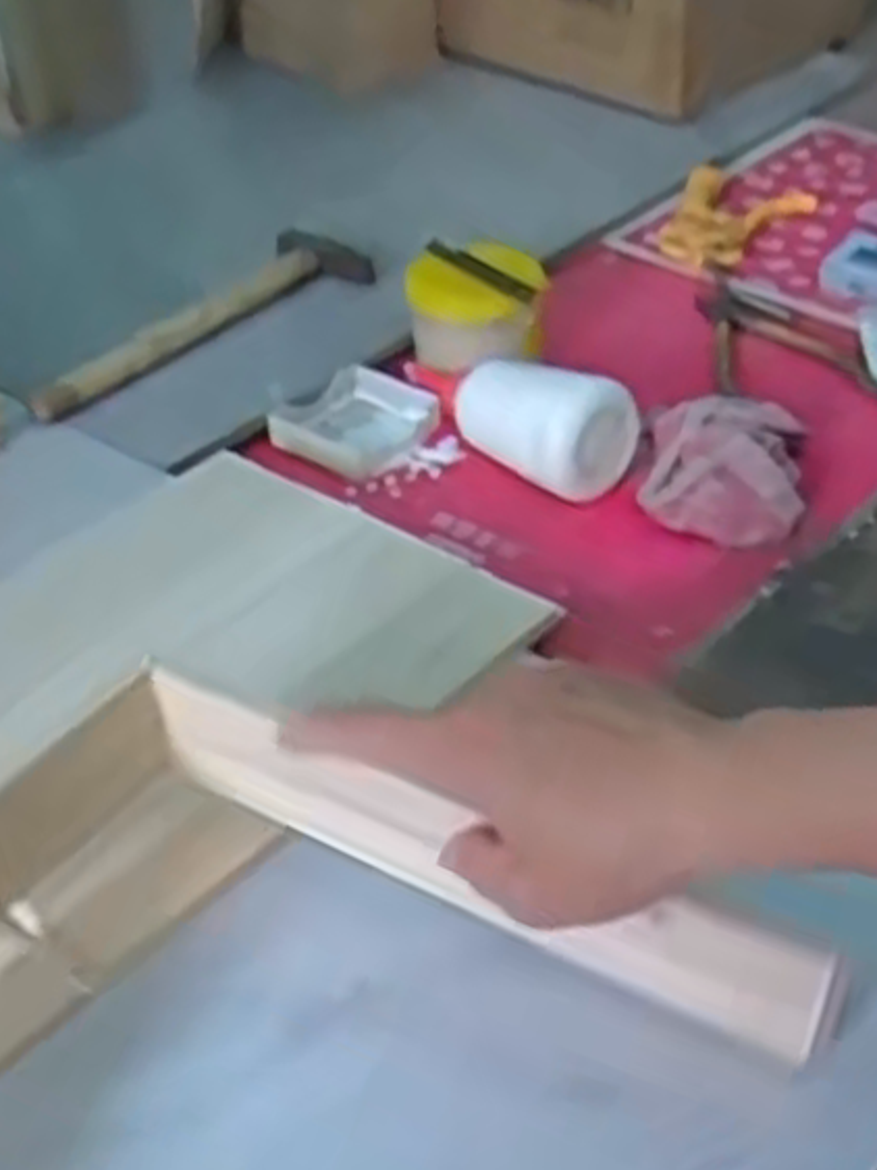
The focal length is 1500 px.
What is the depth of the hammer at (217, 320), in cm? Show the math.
Edge pixels: (29, 400), (365, 252)
Physical size parallel to the image plane ≈ 22.5 cm
Size in pixels = sqrt((365 - 29)^2 + (400 - 252)^2) = 367 px
Depth = focal length * physical size / size in pixels = 1500 * 22.5 / 367 = 92.0 cm
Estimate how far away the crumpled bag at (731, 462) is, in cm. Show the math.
Edge pixels: (635, 499), (805, 500)
Physical size parallel to the image plane ≈ 9.0 cm
Size in pixels = sqrt((805 - 635)^2 + (500 - 499)^2) = 170 px
Depth = focal length * physical size / size in pixels = 1500 * 9.0 / 170 = 79.4 cm
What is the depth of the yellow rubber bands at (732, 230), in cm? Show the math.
Edge pixels: (688, 177), (814, 213)
Physical size parallel to the image plane ≈ 9.3 cm
Size in pixels = sqrt((814 - 688)^2 + (213 - 177)^2) = 131 px
Depth = focal length * physical size / size in pixels = 1500 * 9.3 / 131 = 106.5 cm
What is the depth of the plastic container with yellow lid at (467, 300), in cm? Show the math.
Edge pixels: (403, 287), (548, 287)
Physical size parallel to the image plane ≈ 8.7 cm
Size in pixels = 548 - 403 = 145 px
Depth = focal length * physical size / size in pixels = 1500 * 8.7 / 145 = 90.0 cm
